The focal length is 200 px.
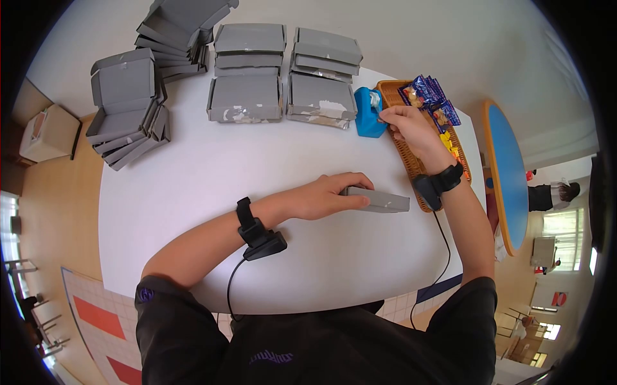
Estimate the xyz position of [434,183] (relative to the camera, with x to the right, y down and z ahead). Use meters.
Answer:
(0.226, -0.029, 0.284)

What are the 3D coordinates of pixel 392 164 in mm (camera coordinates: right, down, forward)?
(209, -83, 422)

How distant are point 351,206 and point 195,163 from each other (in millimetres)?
289

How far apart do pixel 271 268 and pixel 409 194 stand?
0.348 meters

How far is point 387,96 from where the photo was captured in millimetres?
432

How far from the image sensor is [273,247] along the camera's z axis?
307mm

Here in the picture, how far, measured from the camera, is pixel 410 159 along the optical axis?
40.2 cm

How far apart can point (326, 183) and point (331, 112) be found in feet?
0.488

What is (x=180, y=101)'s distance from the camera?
1.102 ft

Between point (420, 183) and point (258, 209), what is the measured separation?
0.870ft

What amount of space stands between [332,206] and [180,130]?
13.14 inches

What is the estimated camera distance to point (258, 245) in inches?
11.70

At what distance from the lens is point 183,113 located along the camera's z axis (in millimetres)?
334

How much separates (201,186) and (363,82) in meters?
0.455

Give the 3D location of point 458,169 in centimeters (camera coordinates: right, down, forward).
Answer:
(26.2, -5.2, 25.5)

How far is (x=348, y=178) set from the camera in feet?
1.013

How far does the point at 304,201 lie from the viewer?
280 mm

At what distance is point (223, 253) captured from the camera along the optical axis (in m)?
0.261
